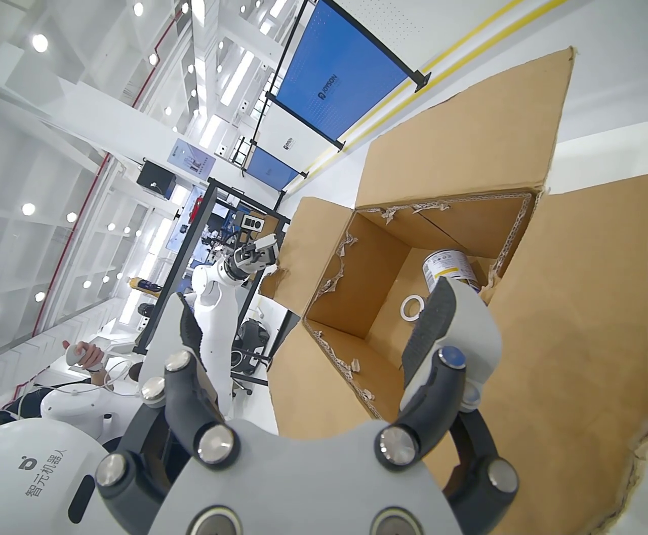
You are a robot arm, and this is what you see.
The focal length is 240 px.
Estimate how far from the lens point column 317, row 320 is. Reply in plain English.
Approximately 475 mm.
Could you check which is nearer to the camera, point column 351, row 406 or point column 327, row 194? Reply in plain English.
Point column 351, row 406 is closer to the camera.
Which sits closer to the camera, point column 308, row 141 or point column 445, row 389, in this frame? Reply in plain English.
Point column 445, row 389, it seems.
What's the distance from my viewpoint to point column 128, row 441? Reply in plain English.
68 mm or so.
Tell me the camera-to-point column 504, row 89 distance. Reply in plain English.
It's roughly 221 mm from the lens.
